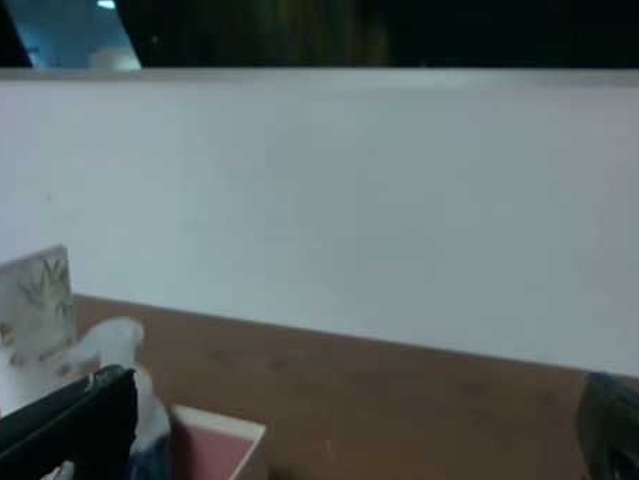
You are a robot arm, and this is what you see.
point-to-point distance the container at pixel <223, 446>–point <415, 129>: 42.2cm
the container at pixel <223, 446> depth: 34.2cm
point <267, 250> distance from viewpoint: 68.9cm
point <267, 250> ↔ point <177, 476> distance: 36.8cm
